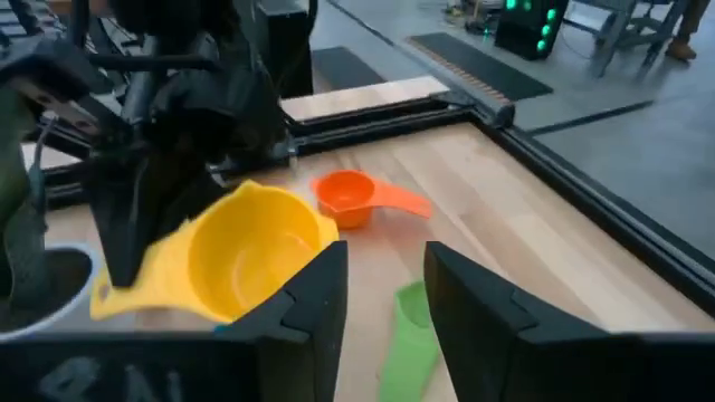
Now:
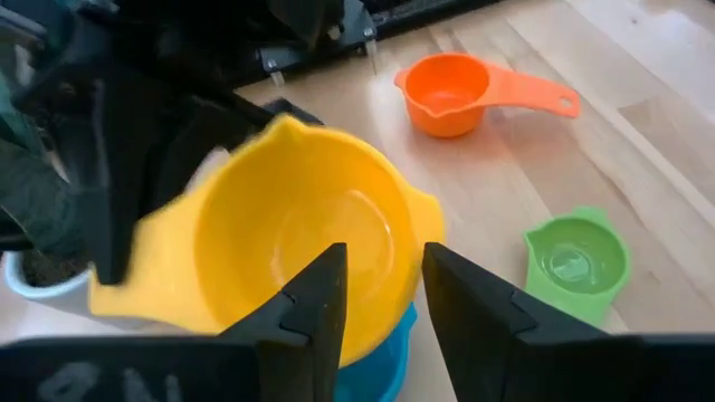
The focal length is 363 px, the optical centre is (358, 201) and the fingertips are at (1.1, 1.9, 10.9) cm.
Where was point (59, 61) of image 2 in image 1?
[127, 148]
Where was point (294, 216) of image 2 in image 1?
[250, 252]
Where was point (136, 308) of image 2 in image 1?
[142, 305]
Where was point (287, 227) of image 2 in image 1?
[244, 260]
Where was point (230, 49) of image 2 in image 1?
[214, 151]
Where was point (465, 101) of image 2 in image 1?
[358, 202]
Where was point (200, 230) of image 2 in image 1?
[193, 249]
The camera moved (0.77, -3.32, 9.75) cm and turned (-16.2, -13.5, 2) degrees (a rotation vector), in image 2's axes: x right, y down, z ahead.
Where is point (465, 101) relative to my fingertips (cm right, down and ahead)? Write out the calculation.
Same point in image 1: (358, 202)
Lens distortion: small
Corrected for the turn = (358, 202) rotated by (16.2, 13.5, -2) degrees = (446, 93)
Shift in x = 446 - 465 = -19 px
Pixels from centre = 446 - 358 = 88 px
Depth = (focal length * move right - pixels from centre * move ahead) / shift = (363 * 0.77 - 88 * 9.75) / (-19) = (279.51 - 858) / (-19) = -578.49 / (-19) = 30.4 cm
Right of the camera = (x - centre x) * depth / focal length = (465 - 358) * 30.4 / 363 = 9.0 cm
Down from the camera = (y - centre y) * depth / focal length = (101 - 201) * 30.4 / 363 = -8.4 cm
From the fingertips = (right, down, depth) - fingertips = (9.0, -8.4, 30.4) - (1.1, 1.9, 10.9) = (7.9, -10.3, 19.5) cm
Between the fingers? no
